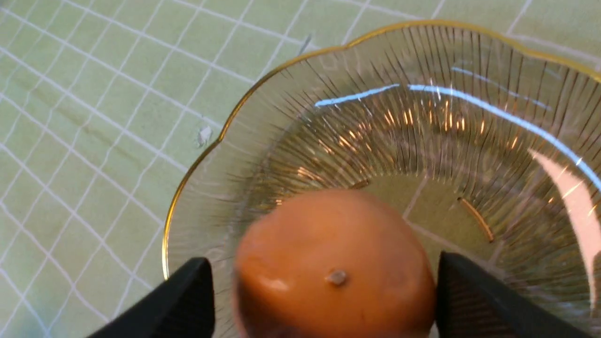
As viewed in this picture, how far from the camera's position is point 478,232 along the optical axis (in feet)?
0.71

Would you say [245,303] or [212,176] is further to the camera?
[212,176]

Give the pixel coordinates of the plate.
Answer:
[197, 164]

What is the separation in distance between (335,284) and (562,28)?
0.701 ft

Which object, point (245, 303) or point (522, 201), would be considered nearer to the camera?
point (245, 303)

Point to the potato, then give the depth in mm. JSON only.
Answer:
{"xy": [335, 267], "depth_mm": 106}

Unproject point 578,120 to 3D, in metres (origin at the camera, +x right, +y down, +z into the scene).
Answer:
(0.119, -0.025, 0.189)

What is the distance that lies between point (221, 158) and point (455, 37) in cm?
15.2

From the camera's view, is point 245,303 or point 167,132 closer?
point 245,303

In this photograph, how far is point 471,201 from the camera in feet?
0.73

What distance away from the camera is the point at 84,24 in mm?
493

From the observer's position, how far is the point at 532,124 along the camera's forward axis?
0.20 meters

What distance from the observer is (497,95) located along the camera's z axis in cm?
21.2

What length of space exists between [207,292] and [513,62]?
0.571 feet

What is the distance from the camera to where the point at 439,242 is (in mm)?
225

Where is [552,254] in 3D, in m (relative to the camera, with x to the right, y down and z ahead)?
(0.111, 0.035, 0.195)

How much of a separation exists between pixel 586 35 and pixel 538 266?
12.7 cm

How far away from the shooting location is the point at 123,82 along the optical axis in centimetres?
41.8

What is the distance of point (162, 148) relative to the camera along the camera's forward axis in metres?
0.36
